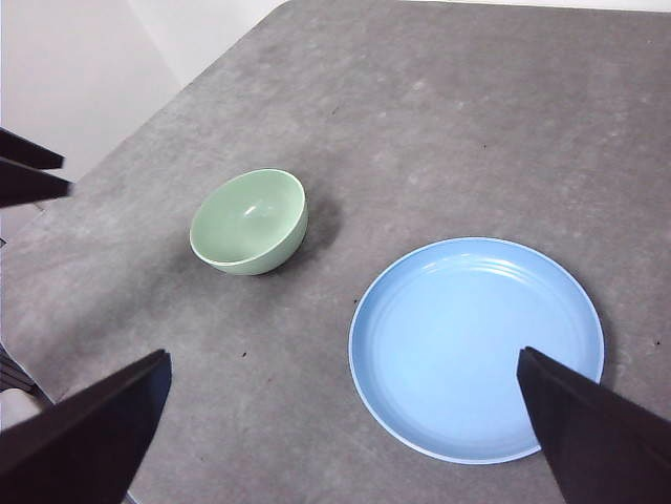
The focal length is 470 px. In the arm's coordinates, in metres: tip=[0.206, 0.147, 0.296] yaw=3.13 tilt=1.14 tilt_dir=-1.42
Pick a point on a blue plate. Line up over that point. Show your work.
Blue plate: pixel (477, 345)
Where the gripper would land: below the picture
Gap right in the picture ≈ 0.028 m
Gap up in the picture ≈ 0.154 m
Picture right, in the arm's axes = (cos(yaw), sin(yaw)) = (cos(3.13), sin(3.13)) = (-1.000, 0.012)
Picture up, in the arm's axes = (-sin(yaw), cos(yaw)) = (-0.012, -1.000)
Move = gap right * picture right + gap up * picture up = 0.028 * (-1.000, 0.012) + 0.154 * (-0.012, -1.000) = (-0.030, -0.154) m
New position = tip + move = (0.206, 0.147) + (-0.030, -0.154) = (0.176, -0.007) m
Length of the move = sqrt((-0.030)^2 + (-0.154)^2) = 0.157 m
Already lined up (within 0.02 m)? 0.157 >= 0.02, so no
